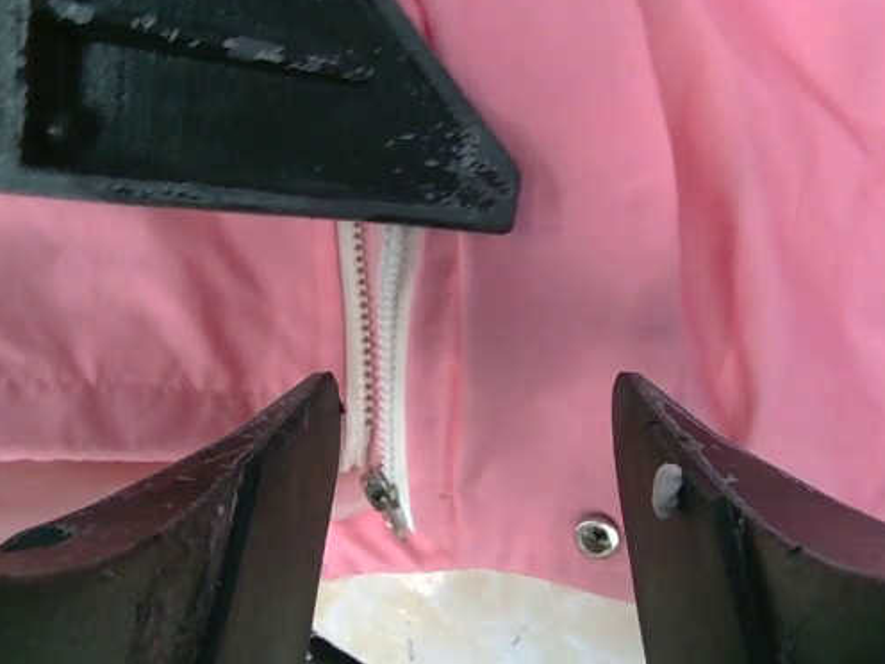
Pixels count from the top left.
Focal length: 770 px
Since the silver snap at pixel x=598, y=536 won't move, the white zipper at pixel x=377, y=247 must go to the right in the image to meet it.
The way the silver snap at pixel x=598, y=536 must go, vertically in the frame, to land at the white zipper at pixel x=377, y=247 is up.
